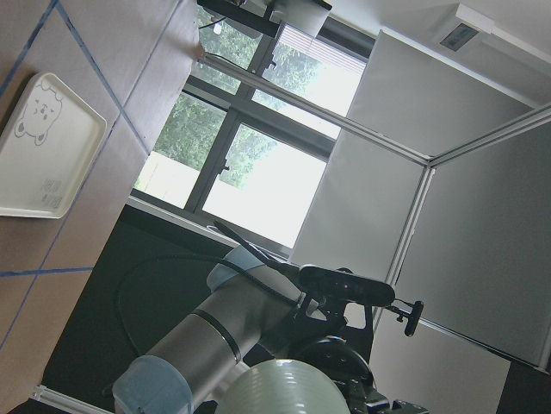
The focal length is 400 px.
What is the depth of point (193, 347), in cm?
41.9
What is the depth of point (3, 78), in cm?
49.6
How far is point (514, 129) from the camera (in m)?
1.07
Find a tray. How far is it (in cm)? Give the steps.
Pixel: (52, 135)
Edge pixels: (12, 216), (74, 93)
Span in pixels = sqrt((74 - 12)**2 + (216 - 93)**2) = 138 px
Actual span ~ 22.3 cm
Depth = focal length * actual span / span in pixels = 400 * 22.3 / 138 = 64.6 cm
